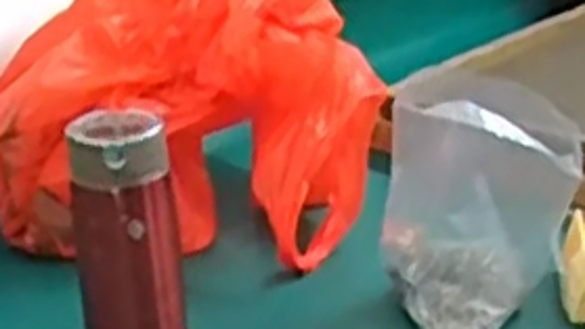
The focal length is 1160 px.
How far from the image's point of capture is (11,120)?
2.777 feet

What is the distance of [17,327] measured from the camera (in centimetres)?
78.2

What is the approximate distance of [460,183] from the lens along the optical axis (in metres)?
0.74

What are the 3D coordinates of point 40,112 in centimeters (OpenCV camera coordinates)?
(-18.1, -3.8, 84.0)

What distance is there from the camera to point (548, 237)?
30.78 inches

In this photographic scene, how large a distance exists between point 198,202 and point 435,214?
21.8 cm

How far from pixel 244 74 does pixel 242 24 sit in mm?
37

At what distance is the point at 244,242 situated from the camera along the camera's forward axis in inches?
36.46

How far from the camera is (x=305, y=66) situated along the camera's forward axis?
85.7 centimetres

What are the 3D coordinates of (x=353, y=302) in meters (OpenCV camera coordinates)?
(0.041, 0.094, 0.790)

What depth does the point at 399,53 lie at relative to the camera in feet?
4.33

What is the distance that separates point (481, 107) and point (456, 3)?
58.1 cm

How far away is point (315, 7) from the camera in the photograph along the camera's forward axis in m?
0.91

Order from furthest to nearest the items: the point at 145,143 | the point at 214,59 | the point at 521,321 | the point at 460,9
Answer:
1. the point at 460,9
2. the point at 214,59
3. the point at 521,321
4. the point at 145,143

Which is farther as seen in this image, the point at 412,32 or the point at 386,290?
the point at 412,32

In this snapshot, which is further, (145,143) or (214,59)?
(214,59)

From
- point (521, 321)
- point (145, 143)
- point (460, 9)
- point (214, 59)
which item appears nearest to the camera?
point (145, 143)

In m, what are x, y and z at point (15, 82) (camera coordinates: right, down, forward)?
(-0.205, -0.061, 0.866)

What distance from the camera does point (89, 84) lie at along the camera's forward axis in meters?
0.84

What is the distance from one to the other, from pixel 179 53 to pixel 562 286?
1.086 ft

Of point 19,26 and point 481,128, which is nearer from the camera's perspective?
point 481,128

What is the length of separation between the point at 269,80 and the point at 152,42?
3.73 inches

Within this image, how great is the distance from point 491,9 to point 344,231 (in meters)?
0.53
